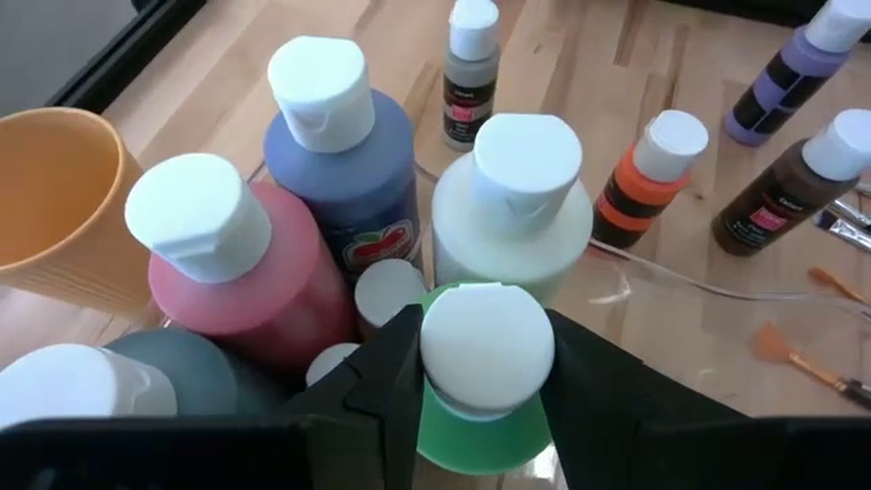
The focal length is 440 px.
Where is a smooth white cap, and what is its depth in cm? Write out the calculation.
Position in the image: (672, 142)
Edge pixels: (646, 127), (691, 164)
Size in the image = √((691 - 646)² + (164 - 127)²) = 58 px
True size ≈ 2.5 cm
Distance from the camera = focal length · true size / size in the image = 440 · 2.5 / 58 = 19.0 cm
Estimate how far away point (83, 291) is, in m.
0.196
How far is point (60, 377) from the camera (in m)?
0.085
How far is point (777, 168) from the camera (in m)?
0.231
